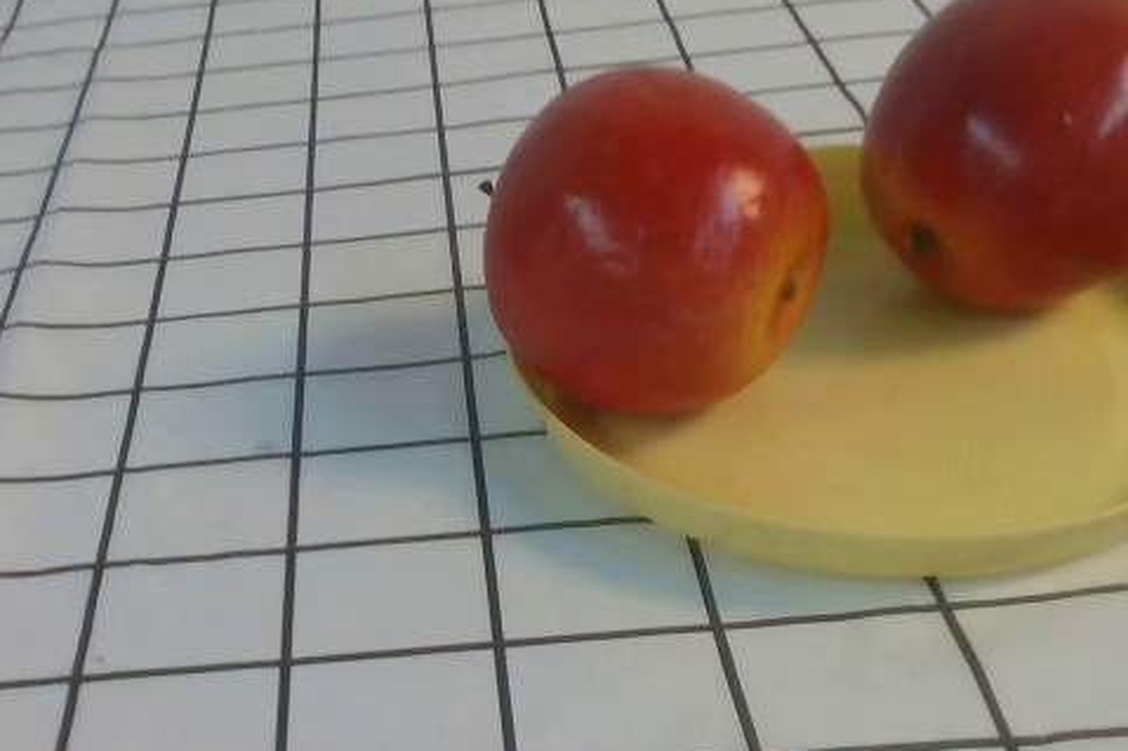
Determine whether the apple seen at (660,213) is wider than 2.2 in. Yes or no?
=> yes
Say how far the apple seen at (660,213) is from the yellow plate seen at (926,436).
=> around 3.6 in
